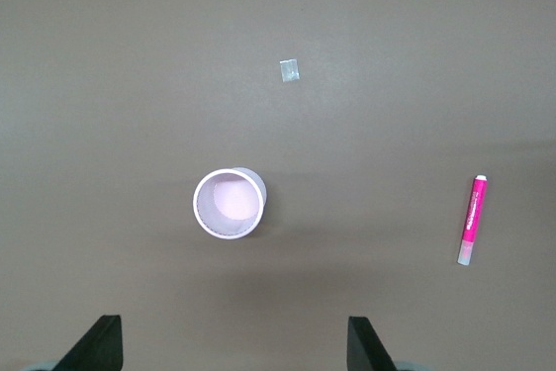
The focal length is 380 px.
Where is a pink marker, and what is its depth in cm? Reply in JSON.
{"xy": [471, 225], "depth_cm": 55.0}
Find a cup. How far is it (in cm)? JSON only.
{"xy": [230, 196], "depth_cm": 57.4}
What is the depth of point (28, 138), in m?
0.59
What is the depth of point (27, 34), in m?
0.58
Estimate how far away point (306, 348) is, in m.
0.59
